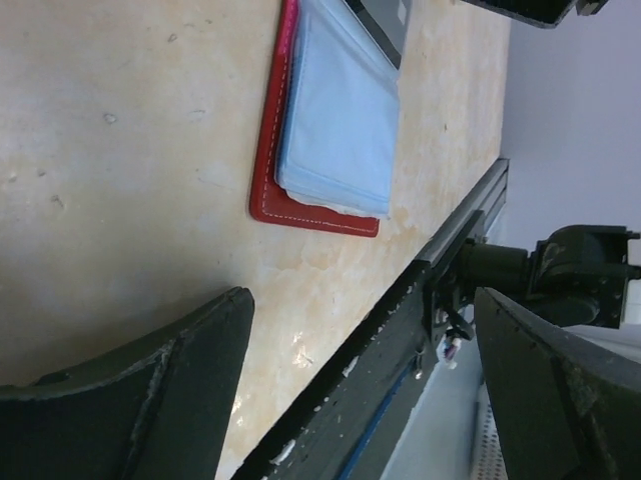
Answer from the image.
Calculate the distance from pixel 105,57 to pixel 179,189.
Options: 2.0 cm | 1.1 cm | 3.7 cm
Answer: 3.7 cm
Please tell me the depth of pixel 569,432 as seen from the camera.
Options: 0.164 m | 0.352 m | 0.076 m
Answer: 0.076 m
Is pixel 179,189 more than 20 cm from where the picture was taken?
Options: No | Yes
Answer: No
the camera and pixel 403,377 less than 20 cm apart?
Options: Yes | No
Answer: No
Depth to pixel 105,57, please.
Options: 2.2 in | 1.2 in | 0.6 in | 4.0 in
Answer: 4.0 in
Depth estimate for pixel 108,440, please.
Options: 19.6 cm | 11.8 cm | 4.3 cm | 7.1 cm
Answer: 7.1 cm
